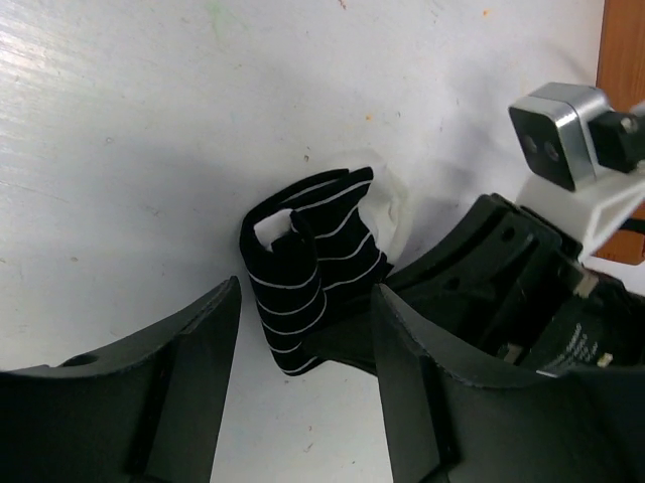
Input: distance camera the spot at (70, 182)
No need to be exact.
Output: From where the picture was taken, the spot at (70, 182) is about 0.15 metres away.
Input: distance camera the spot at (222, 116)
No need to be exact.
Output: From where the picture was taken, the spot at (222, 116) is about 0.17 metres away.
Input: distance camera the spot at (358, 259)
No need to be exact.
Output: From where the picture was taken, the spot at (358, 259) is about 0.21 metres away.
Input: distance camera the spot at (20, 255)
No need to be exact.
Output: From where the picture was taken, the spot at (20, 255) is about 0.14 metres away.
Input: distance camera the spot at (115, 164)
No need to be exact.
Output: From where the picture was taken, the spot at (115, 164) is about 0.15 metres away.
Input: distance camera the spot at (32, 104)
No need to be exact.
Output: From where the picture was taken, the spot at (32, 104) is about 0.14 metres away.
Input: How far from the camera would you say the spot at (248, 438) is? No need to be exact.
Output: The image puts the spot at (248, 438) at a depth of 0.22 metres.
